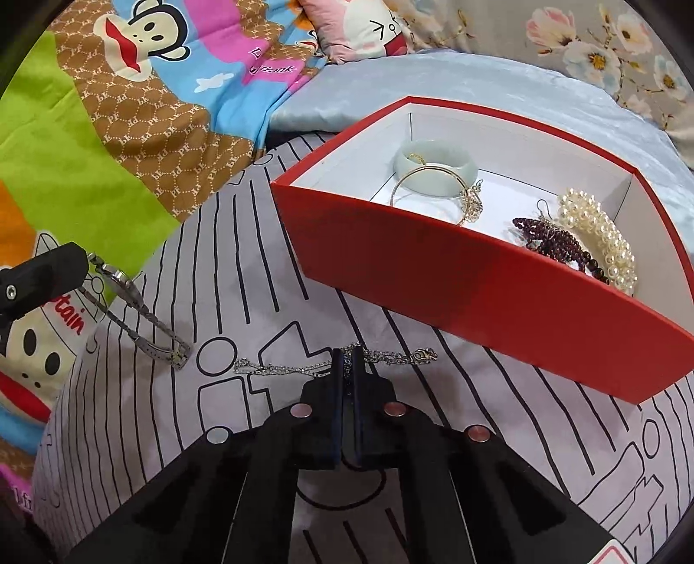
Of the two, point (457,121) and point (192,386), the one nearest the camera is point (192,386).
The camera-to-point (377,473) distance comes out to 9.4 cm.
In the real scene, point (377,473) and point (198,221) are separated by 24.2 cm, point to point.
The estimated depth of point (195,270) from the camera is 17.8 cm.
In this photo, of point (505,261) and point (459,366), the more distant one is point (459,366).
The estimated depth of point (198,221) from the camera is 21.8 cm.
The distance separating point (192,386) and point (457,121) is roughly 28.2 cm.
